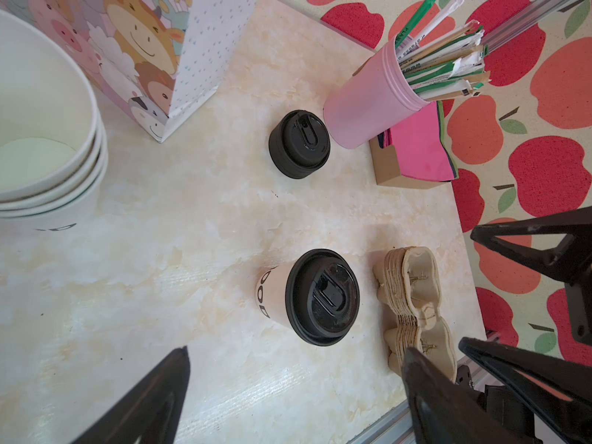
**Question:** Teleop check — nudging the hand 200 mm forward, would it still be short of the pink tumbler near (375, 99)?
**Answer:** yes

**Question:** How far in front of the end effector tip, along its axis, is the white paper cup near (17, 91) in millimetres? Leave out the unit.
**Answer:** 109

**Question:** Test item: indicate whether the white paper cup near (17, 91) is located left or right of the gripper.
**Answer:** left

**Question:** How much do the fingers need to go left or right to get in line with the pink tumbler near (375, 99) in millimetres? Leave out the unit. Count right as positive.
**Answer:** 124

